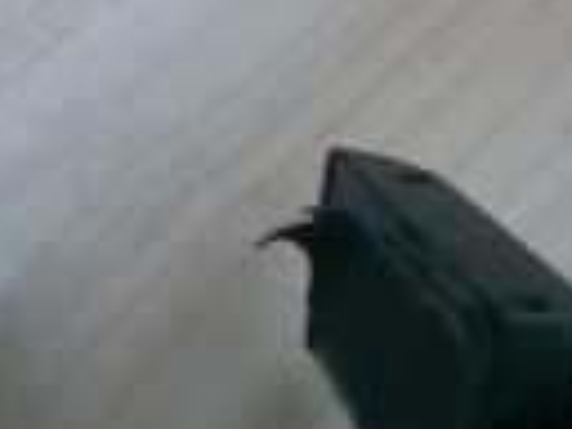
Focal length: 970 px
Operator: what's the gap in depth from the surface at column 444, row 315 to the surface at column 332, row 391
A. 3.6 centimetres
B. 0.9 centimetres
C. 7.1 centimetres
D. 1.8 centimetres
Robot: A. 3.6 centimetres
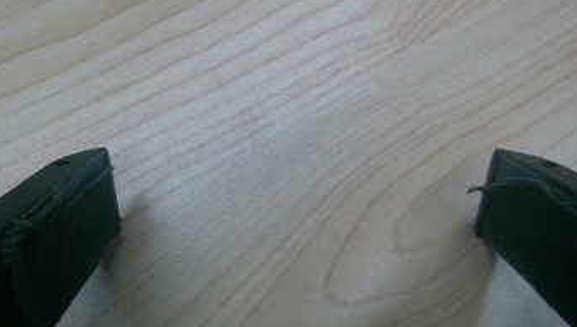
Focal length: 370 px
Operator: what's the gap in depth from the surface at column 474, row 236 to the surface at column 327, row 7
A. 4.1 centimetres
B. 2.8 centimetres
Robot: B. 2.8 centimetres
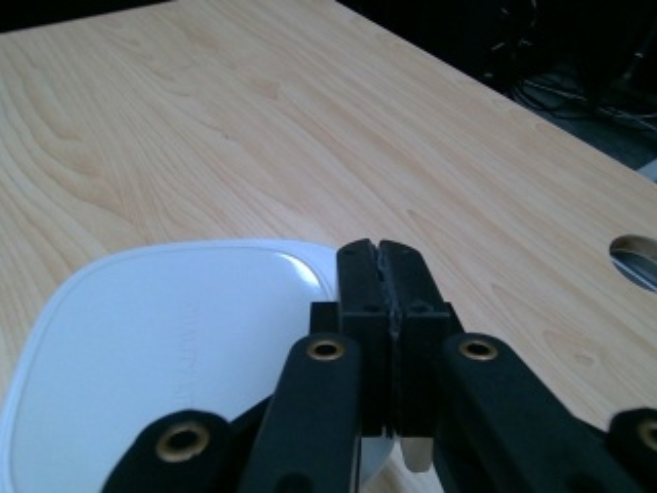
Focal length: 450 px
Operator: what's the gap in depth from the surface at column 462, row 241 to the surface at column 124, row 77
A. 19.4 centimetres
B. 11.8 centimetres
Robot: B. 11.8 centimetres
